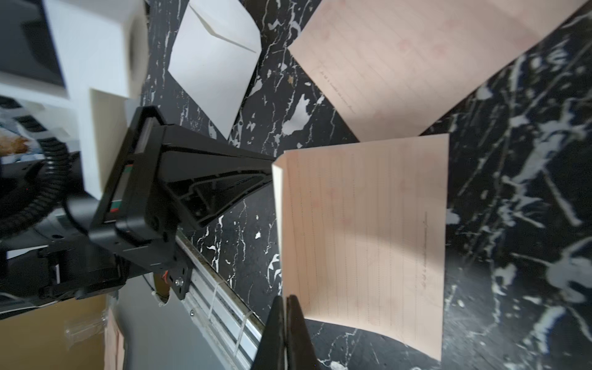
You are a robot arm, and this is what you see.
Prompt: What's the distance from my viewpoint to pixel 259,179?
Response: Around 5.9 inches

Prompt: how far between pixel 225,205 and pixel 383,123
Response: Around 5.3 inches

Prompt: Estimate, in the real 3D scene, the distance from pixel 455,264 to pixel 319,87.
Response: Around 6.6 inches

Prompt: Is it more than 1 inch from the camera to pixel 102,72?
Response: Yes

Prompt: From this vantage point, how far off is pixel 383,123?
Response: Around 6.3 inches

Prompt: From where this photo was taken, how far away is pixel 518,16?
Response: Around 4.6 inches

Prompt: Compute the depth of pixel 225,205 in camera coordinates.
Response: Around 6.2 inches

